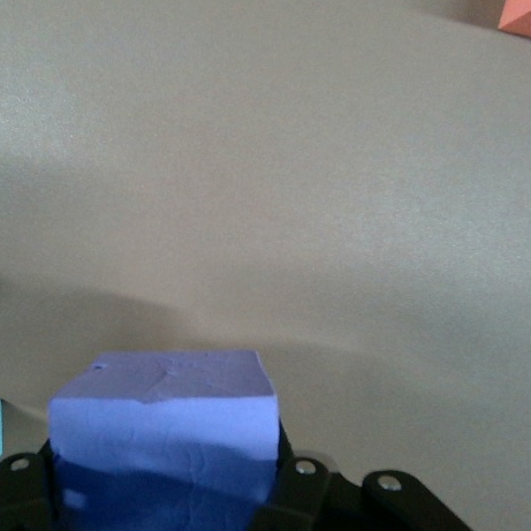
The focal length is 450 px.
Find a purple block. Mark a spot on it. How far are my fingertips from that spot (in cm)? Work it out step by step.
Where the fingertips would meet: at (174, 437), depth ≈ 16.4 cm
Purple block: at (165, 437), depth ≈ 11.2 cm
Forward = object depth - fingertip depth = 11.2 - 16.4 = -5.2 cm
Right of the fingertips ≈ 0.1 cm
Down from the fingertips ≈ -2.0 cm
Straight-line distance = sqrt(forward^2 + right^2 + down^2) = sqrt((-5.2)^2 + 0.1^2 + (-2.0)^2) = 5.6 cm
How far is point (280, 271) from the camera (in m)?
0.23
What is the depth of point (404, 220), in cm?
22.8
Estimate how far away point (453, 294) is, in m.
0.23
